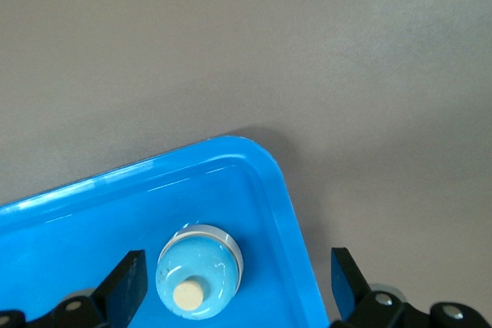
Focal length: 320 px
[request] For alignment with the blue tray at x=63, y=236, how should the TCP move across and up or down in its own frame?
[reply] 145 millimetres left; 27 millimetres down
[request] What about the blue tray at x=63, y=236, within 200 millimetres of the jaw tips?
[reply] yes
